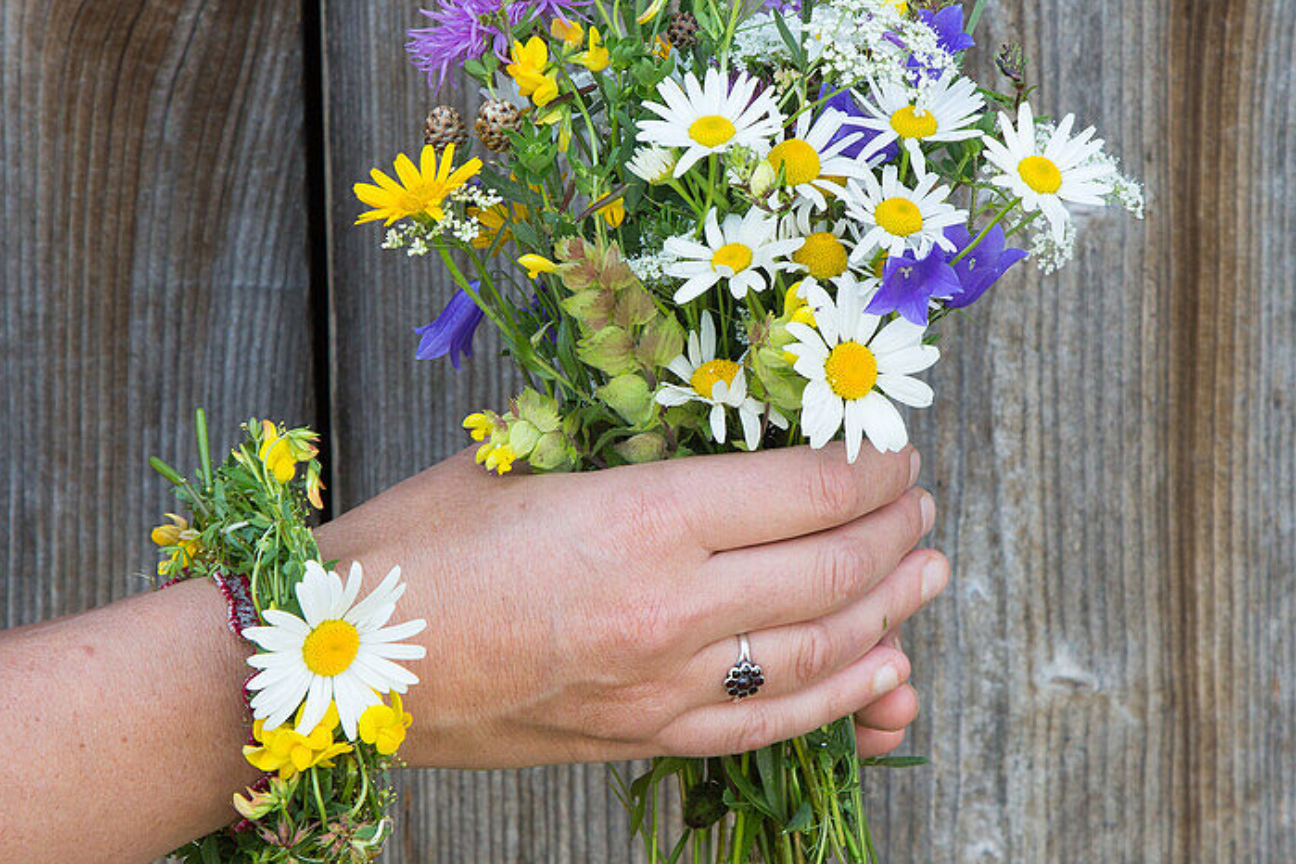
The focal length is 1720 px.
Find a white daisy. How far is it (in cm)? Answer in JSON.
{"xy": [330, 651], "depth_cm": 43.7}
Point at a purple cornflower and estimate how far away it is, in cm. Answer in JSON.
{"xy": [482, 19], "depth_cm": 48.0}
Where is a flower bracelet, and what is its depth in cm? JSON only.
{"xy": [292, 703], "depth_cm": 43.1}
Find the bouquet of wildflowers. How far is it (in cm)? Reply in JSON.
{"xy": [724, 214], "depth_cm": 45.2}
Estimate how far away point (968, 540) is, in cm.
61.8
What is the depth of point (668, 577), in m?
0.47
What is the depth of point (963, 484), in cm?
61.7
